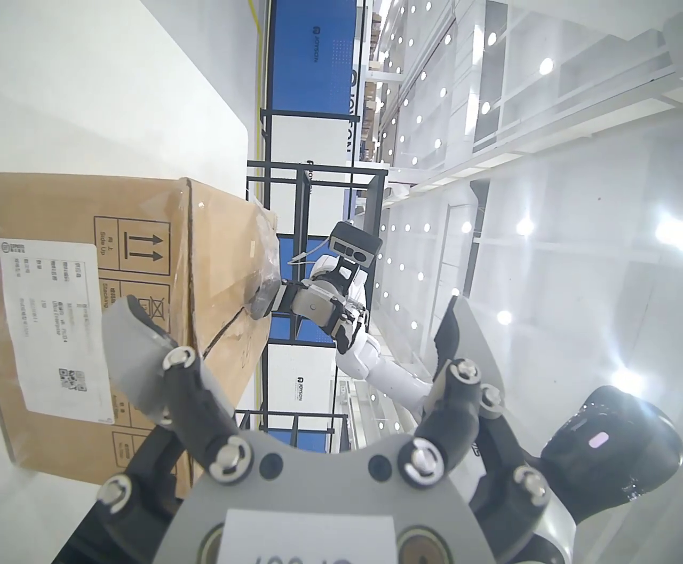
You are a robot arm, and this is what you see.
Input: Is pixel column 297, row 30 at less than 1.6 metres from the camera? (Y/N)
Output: N
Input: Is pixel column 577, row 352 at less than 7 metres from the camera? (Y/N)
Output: Y
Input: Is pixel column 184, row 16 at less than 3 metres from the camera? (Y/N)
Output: Y
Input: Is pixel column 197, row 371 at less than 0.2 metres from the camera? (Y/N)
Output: Y
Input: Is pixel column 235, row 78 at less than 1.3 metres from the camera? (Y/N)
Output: N
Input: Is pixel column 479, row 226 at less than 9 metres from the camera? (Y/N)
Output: Y
